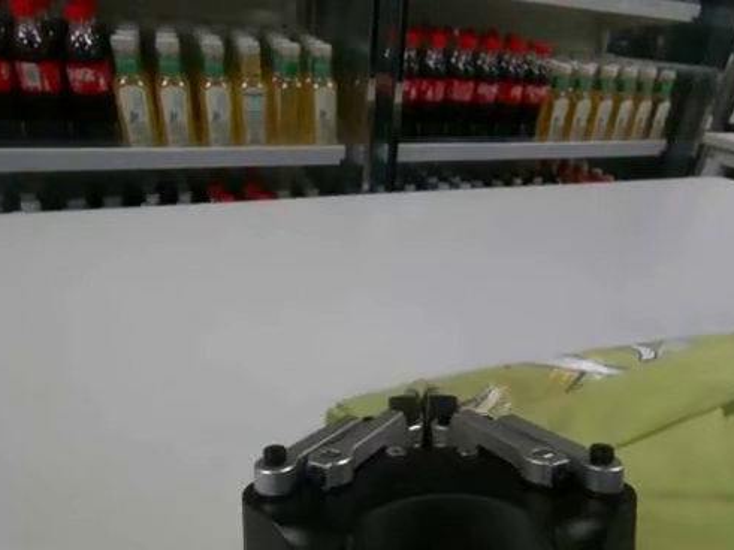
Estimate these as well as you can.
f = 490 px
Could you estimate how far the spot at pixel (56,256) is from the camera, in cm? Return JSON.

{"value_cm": 41.7}

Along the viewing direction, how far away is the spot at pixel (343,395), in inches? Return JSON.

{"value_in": 11.5}

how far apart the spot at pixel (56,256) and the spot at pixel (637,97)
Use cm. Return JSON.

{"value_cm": 143.9}

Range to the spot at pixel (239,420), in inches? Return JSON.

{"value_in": 10.6}

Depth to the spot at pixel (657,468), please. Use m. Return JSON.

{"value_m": 0.246}

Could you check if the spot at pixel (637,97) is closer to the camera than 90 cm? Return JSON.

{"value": false}

